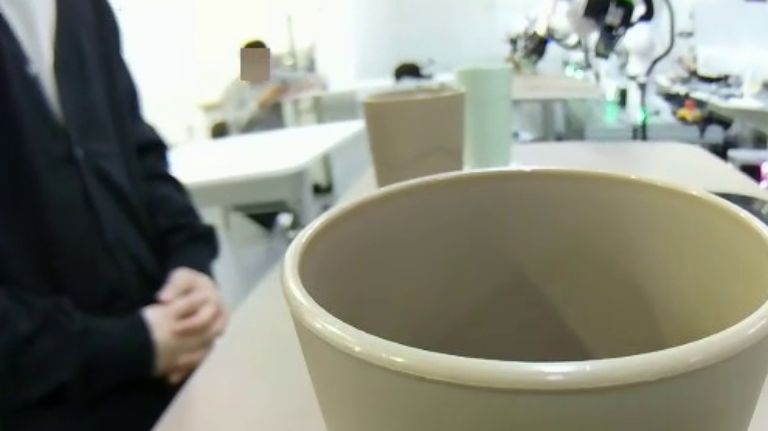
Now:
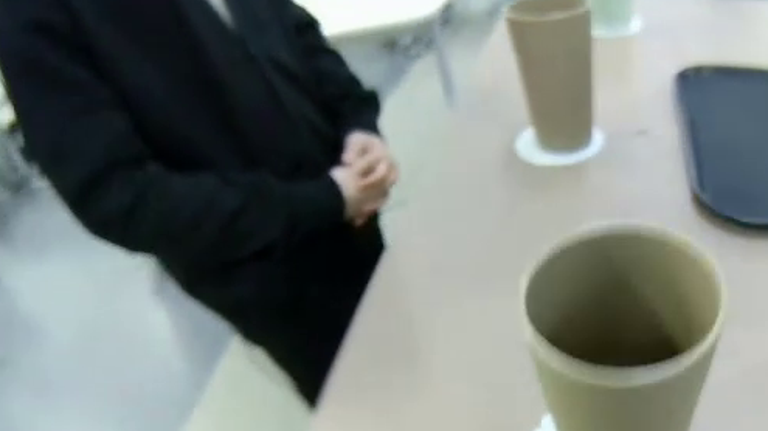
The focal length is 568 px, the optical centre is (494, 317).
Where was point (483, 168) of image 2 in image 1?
hidden
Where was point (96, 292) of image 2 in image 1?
out of view
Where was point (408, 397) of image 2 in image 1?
out of view
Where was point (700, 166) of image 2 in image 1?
hidden
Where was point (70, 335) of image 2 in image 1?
out of view
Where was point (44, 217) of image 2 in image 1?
out of view
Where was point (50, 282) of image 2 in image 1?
out of view
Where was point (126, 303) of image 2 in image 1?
out of view
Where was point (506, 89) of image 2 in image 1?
hidden
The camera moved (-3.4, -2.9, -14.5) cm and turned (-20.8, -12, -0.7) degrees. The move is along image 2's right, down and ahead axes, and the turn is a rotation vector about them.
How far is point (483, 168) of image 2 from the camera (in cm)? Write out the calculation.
Match in image 1: hidden, so can't triangulate
Depth ≈ 59.8 cm
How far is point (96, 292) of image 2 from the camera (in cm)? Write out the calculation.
Match in image 1: out of view, so can't triangulate
Depth ≈ 206.4 cm
